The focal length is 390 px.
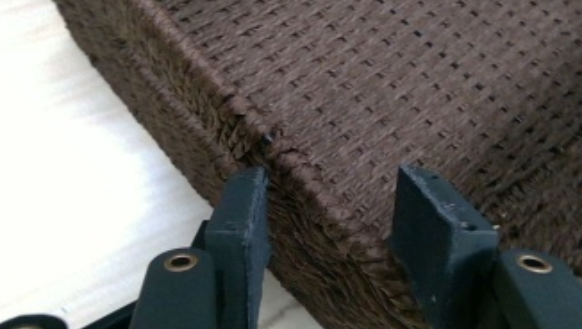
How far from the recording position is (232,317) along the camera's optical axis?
75 mm

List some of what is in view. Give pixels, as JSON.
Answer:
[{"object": "basket", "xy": [457, 65]}]

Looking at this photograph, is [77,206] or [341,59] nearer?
[77,206]

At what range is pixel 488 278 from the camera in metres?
0.073

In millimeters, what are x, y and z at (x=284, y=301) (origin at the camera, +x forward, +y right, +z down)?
(199, -3, 71)

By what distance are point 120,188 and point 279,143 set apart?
0.460 ft

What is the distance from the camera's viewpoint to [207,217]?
209mm

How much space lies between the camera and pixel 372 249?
0.302 feet

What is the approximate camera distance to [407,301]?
0.293ft

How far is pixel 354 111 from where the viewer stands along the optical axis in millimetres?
239

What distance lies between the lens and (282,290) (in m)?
0.201

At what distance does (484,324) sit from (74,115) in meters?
0.226

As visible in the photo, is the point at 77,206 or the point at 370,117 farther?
the point at 370,117

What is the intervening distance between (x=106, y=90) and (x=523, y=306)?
0.234m

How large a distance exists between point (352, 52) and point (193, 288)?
227 mm

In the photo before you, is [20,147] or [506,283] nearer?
[506,283]

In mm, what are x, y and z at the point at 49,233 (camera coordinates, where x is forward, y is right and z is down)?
(197, -122, 35)

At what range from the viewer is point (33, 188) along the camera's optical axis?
8.03 inches
